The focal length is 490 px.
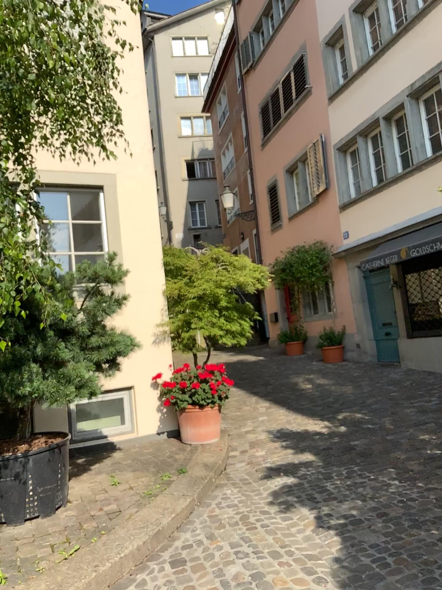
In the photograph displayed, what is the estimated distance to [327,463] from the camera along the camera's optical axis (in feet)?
14.6

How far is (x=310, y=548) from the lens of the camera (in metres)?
2.97

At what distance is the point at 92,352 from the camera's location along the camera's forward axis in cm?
371

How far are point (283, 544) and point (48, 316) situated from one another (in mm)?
2177

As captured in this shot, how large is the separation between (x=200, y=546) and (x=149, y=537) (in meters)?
0.35

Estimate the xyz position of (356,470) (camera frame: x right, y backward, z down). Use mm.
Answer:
(1143, -4188, 1496)

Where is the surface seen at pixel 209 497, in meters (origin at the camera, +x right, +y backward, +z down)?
(-0.10, -3.86, 1.60)

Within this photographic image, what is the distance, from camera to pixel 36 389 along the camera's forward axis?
357cm

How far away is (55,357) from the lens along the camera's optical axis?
140 inches

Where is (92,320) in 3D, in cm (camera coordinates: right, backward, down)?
(-98, -374, 20)

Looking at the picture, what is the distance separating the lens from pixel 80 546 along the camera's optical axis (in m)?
3.03

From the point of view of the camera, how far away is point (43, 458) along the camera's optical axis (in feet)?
11.7

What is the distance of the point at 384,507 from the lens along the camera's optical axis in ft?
11.2

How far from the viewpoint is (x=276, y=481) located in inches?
163
